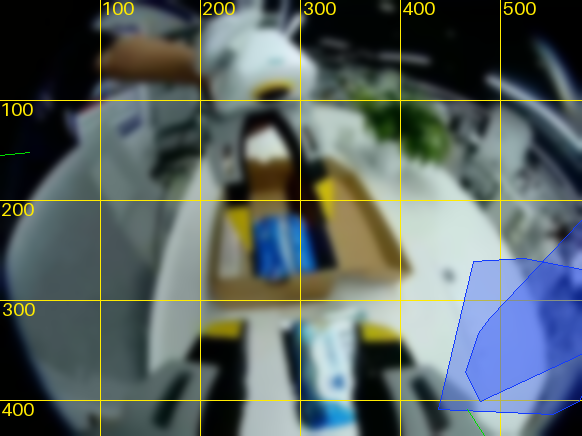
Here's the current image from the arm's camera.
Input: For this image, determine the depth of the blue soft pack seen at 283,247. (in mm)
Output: approx. 280mm
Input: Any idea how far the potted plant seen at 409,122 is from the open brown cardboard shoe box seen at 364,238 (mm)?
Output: approx. 415mm
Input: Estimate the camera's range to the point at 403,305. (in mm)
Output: approx. 292mm
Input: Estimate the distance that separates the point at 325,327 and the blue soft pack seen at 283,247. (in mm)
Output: approx. 130mm
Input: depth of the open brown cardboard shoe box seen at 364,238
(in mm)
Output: approx. 368mm
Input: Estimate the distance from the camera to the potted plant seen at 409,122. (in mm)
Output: approx. 450mm
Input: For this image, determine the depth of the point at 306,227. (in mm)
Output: approx. 335mm
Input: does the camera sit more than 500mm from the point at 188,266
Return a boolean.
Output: false
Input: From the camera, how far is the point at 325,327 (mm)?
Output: approx. 199mm
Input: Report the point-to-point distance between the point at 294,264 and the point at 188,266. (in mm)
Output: approx. 191mm
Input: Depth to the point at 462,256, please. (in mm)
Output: approx. 393mm
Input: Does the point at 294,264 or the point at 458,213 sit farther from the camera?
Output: the point at 458,213
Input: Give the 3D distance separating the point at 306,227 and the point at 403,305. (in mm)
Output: approx. 226mm
